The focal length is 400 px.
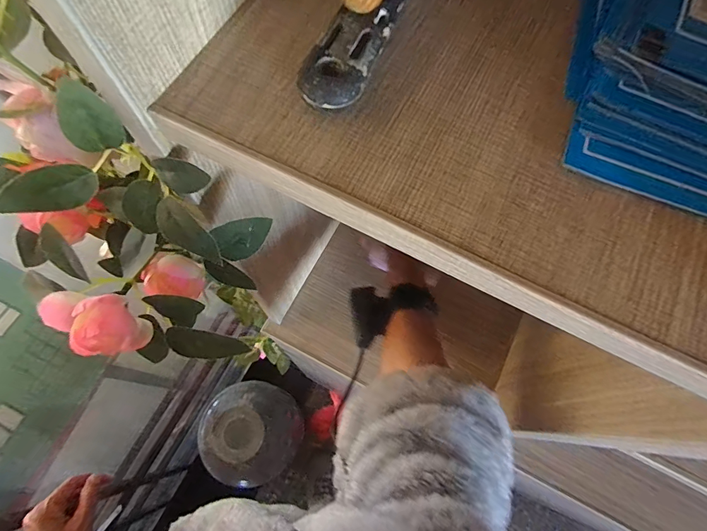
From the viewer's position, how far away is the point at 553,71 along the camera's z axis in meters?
0.189

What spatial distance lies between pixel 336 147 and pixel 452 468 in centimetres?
22.1

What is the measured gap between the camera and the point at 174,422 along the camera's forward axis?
3.281ft

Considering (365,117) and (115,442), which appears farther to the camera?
(115,442)

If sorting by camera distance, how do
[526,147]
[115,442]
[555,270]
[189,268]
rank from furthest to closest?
1. [115,442]
2. [189,268]
3. [526,147]
4. [555,270]

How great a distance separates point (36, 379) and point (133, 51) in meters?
0.819

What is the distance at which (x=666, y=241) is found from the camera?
6.23 inches

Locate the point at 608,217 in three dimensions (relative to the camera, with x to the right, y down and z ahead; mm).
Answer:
(103, -19, 161)

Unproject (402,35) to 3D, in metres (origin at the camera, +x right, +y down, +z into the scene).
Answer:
(0.024, -0.111, 0.194)

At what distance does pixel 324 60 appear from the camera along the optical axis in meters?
0.162

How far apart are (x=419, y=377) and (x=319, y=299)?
0.924ft

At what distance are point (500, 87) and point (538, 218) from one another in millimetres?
68

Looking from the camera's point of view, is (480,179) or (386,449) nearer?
(480,179)

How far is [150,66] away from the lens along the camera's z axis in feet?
0.547

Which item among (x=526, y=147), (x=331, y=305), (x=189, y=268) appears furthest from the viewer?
(x=331, y=305)

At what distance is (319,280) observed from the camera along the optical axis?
1.953 feet

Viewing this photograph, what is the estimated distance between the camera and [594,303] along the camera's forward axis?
148mm

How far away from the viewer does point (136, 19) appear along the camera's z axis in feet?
0.495

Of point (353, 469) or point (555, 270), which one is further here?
point (353, 469)

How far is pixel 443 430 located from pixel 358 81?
0.244 m

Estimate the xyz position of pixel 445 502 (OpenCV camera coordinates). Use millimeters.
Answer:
(55, 141, 238)

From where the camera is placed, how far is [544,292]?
14.9 centimetres
